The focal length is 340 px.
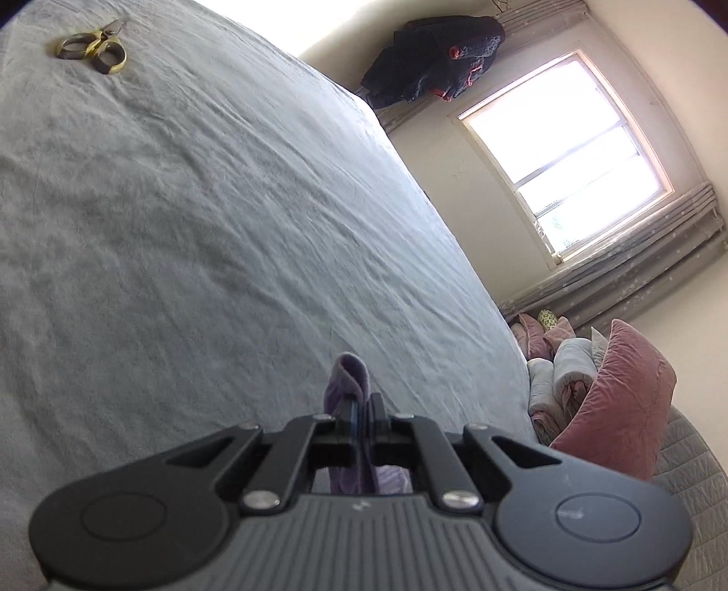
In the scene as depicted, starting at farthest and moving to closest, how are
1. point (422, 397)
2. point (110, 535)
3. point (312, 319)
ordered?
point (422, 397) > point (312, 319) > point (110, 535)

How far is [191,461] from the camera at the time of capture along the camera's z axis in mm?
70

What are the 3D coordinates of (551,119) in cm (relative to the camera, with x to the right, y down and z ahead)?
(151.0, -159.4, 203.6)

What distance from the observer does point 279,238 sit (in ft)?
1.072

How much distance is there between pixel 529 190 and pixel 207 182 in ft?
8.784

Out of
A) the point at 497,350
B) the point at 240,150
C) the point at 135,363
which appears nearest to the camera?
the point at 135,363

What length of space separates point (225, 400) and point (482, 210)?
8.361 feet

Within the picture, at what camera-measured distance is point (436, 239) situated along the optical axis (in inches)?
42.31

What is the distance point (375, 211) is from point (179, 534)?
26.17 inches

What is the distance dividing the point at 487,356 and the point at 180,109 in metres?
0.841

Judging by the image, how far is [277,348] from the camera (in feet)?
0.829

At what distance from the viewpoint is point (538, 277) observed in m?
2.337

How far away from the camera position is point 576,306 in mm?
2195

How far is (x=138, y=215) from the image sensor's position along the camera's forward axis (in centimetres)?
19.2

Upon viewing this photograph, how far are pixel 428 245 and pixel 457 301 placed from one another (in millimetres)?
177

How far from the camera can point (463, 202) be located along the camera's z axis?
239.0 cm

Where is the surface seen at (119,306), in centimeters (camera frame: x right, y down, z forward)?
(-13.6, -0.8, 15.7)

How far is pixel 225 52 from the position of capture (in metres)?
0.466

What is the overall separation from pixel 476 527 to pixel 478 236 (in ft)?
8.563

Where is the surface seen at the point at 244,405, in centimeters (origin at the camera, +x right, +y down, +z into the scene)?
(-7.4, 5.3, 20.1)

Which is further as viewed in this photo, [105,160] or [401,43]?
[401,43]

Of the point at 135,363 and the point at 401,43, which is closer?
the point at 135,363

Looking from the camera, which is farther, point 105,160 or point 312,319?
point 312,319
